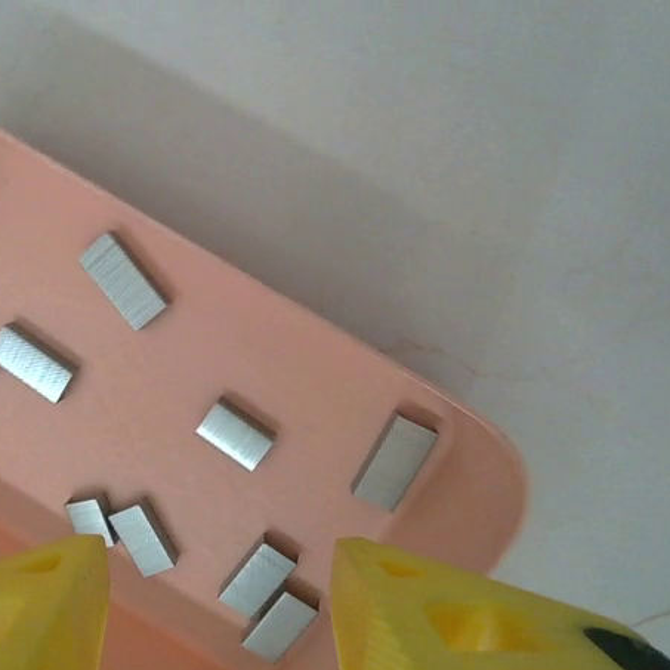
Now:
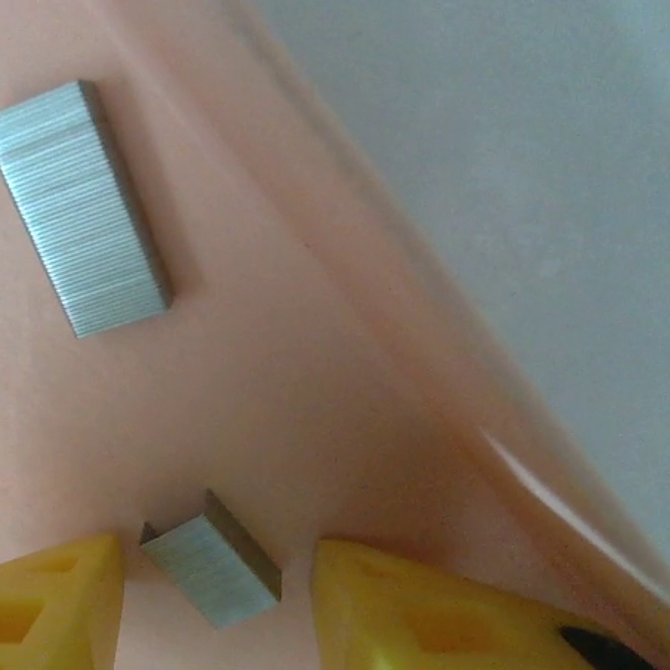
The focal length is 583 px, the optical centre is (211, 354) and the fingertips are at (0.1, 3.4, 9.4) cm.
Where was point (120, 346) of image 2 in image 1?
[156, 332]
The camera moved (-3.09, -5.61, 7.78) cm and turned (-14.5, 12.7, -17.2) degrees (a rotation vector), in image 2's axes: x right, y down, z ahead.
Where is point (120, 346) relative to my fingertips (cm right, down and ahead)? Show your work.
Same point in image 1: (156, 332)
Lens distortion: small
With the camera's turn undone = (156, 332) rotated by (14.5, -12.7, 17.2) degrees = (50, 139)
Shift in y = 139 - 346 = -207 px
Pixels from centre = 139 - 354 = -215 px
Depth = (focal length * move down - pixels from centre * move ahead) / shift = (583 * (-5.61) - (-215) * 7.78) / (-207) = (-3270.63 - (-1672.7)) / (-207) = -1597.93 / (-207) = 7.7 cm
Right of the camera = (x - centre x) * depth / focal length = (120 - 211) * 7.7 / 583 = -1.2 cm
Down from the camera = (y - centre y) * depth / focal length = (346 - 354) * 7.7 / 583 = -0.1 cm
From the fingertips = (right, down, depth) - fingertips = (-1.2, -0.1, 7.7) - (0.1, 3.4, 9.4) = (-1.3, -3.5, -1.7) cm
Between the fingers? no
